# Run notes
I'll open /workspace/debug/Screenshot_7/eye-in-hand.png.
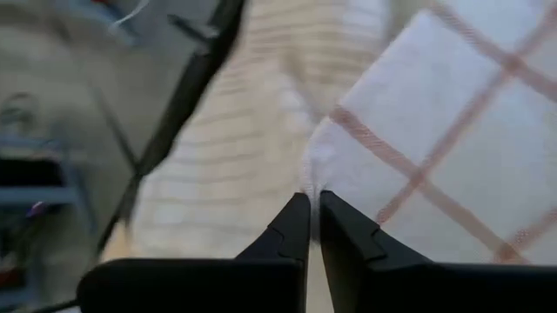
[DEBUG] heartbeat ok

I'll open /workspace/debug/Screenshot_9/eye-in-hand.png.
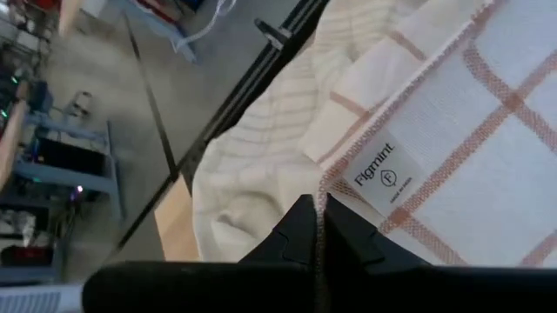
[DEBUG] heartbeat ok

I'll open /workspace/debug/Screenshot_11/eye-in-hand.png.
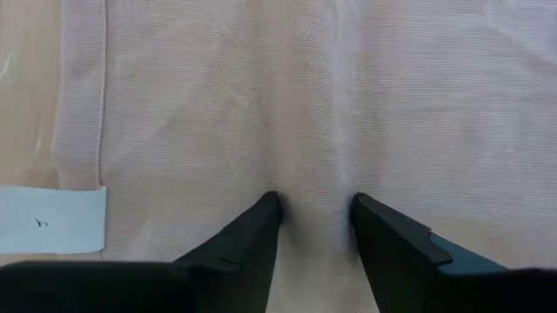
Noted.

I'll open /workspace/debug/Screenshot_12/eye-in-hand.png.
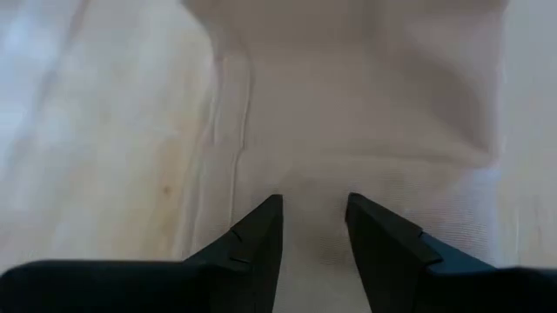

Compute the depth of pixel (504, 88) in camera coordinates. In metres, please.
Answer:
~0.12 meters
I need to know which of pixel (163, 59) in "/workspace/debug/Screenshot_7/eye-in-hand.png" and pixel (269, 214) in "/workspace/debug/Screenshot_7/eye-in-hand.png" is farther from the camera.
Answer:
pixel (163, 59) in "/workspace/debug/Screenshot_7/eye-in-hand.png"
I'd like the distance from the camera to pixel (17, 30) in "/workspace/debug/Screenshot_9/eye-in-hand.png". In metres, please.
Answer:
~3.44 meters
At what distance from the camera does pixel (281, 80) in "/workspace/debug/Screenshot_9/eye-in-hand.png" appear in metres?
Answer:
~0.34 meters
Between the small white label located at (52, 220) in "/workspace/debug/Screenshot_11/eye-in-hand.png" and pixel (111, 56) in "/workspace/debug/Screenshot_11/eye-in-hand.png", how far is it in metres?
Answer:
~0.06 meters
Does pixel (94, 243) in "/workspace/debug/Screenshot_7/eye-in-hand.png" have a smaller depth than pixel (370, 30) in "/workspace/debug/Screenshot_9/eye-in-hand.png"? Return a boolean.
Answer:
false
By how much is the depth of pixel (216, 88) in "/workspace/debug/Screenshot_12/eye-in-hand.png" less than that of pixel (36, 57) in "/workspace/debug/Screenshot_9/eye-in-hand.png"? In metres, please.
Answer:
3.42 meters
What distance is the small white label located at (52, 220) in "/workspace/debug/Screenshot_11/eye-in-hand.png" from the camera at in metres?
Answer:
~0.10 meters
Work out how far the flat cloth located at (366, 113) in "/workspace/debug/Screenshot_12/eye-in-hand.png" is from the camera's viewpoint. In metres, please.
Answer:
~0.13 meters
